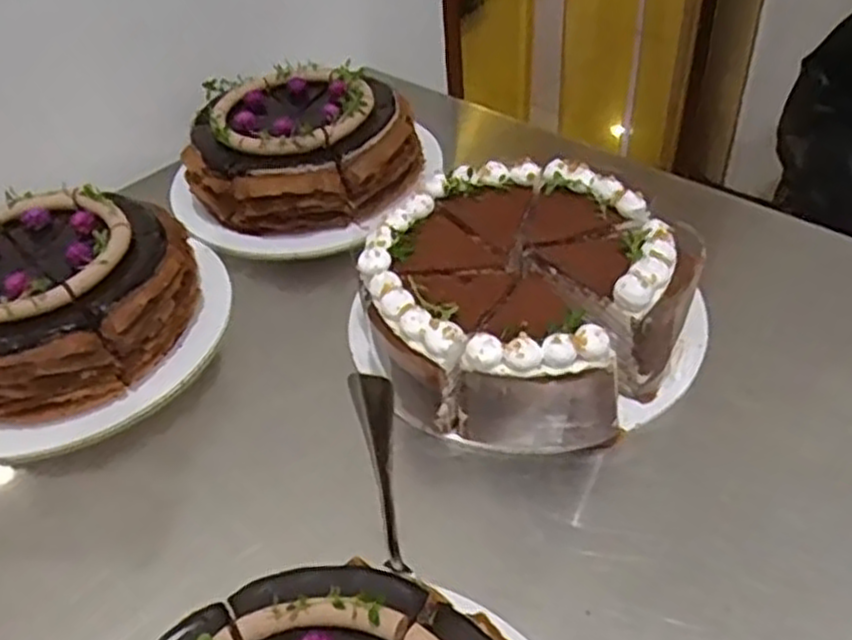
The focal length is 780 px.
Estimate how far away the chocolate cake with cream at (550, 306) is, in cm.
44.5
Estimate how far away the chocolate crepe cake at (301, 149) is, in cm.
59.5
